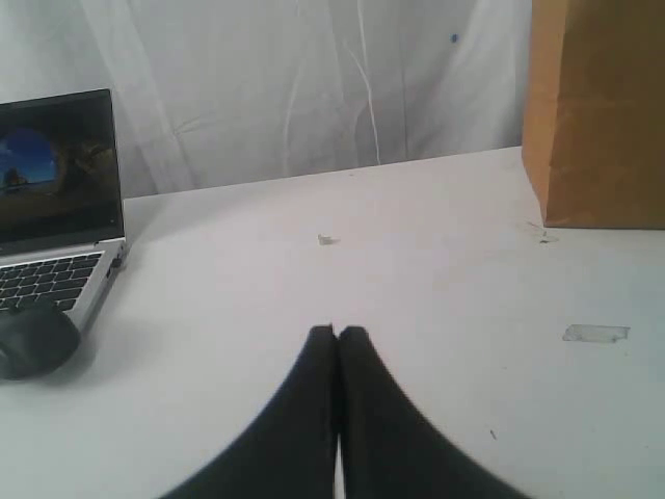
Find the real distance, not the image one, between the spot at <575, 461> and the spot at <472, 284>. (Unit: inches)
7.6 in

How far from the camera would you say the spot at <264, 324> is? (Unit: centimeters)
48.1 cm

